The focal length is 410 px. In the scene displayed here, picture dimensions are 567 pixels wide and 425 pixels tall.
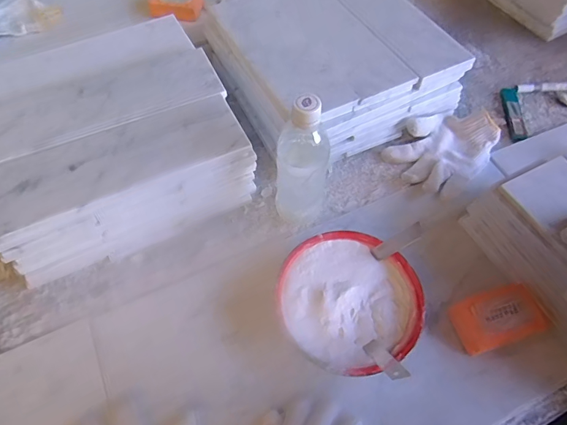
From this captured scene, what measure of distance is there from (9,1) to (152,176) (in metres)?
0.60

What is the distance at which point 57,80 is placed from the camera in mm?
551

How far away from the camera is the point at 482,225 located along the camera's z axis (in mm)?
538

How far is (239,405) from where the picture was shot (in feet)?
1.46

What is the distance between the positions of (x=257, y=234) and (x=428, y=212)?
0.24m

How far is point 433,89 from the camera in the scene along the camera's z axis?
62.4 centimetres

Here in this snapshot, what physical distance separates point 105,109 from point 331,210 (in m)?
0.33

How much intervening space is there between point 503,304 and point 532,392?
10.3 centimetres

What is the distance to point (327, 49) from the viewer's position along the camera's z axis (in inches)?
24.86

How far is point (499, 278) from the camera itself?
52.5cm

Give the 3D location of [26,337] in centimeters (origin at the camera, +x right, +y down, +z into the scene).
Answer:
(-31.3, 15.2, 49.8)

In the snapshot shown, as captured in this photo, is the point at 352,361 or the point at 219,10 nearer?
the point at 352,361

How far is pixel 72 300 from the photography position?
0.53 metres

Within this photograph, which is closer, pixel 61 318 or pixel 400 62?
pixel 61 318

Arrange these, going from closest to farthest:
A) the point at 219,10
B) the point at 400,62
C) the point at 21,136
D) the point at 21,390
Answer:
the point at 21,390 → the point at 21,136 → the point at 400,62 → the point at 219,10

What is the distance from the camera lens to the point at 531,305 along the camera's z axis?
480 millimetres

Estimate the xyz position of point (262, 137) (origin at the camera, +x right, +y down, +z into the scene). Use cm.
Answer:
(-3.4, -12.0, 65.5)

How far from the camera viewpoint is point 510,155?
640 mm

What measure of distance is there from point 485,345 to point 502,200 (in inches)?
6.84

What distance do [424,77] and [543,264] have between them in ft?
1.00

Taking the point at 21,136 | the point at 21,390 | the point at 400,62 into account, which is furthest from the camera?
the point at 400,62

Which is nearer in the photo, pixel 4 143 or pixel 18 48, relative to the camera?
pixel 4 143

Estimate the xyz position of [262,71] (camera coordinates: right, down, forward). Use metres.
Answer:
(-0.032, -0.209, 0.605)
